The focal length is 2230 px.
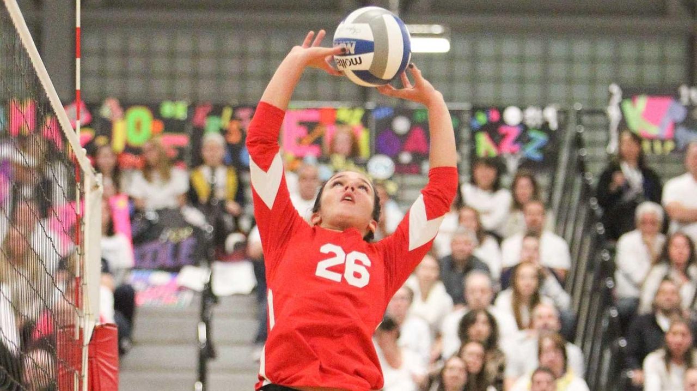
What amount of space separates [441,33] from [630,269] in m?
10.3

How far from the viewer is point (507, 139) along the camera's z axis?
23422 mm

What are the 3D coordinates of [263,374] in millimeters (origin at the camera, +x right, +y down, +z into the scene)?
(-315, 663, 8242)

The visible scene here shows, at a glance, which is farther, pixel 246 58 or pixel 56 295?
pixel 246 58

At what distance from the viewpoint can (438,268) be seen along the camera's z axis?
18703 mm

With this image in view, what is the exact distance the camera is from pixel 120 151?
75.2 ft

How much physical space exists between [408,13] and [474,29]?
111 centimetres

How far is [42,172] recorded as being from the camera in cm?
1099

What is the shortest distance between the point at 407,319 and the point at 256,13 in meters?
12.4

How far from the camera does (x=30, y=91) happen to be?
9102mm

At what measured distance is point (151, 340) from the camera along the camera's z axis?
19.2 meters

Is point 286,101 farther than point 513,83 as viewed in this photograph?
No

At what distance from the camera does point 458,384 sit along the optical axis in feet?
52.4

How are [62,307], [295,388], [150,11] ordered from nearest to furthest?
1. [295,388]
2. [62,307]
3. [150,11]

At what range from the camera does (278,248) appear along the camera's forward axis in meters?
8.67

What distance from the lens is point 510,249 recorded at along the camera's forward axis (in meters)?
19.6

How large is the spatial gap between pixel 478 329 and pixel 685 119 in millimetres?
7109

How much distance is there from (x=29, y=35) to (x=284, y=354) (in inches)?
70.2

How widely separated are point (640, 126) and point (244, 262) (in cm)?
488

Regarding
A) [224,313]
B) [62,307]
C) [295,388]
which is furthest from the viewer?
[224,313]

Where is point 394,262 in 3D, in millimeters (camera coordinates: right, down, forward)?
(184, 265, 8898)

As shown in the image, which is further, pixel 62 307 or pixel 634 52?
pixel 634 52

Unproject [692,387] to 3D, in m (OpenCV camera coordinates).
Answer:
(2.52, 1.40, 16.28)
